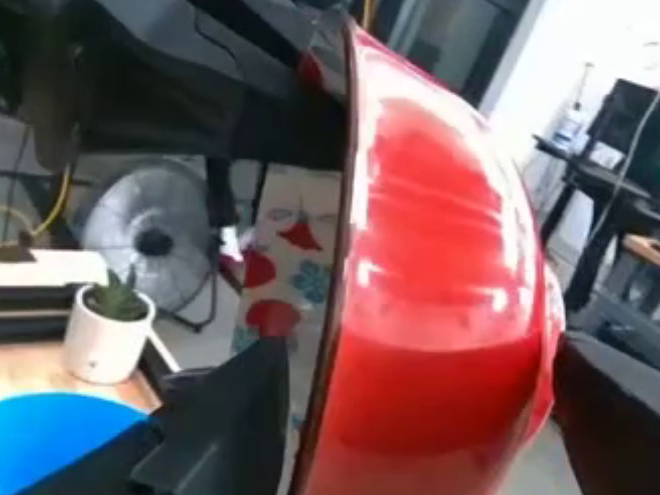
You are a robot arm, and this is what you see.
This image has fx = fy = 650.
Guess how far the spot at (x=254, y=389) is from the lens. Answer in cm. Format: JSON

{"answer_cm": 8.4}

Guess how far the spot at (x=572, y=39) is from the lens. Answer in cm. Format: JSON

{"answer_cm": 456.5}

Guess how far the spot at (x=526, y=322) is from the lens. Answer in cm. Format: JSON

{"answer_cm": 9.8}

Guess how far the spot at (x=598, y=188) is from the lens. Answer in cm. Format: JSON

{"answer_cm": 336.6}

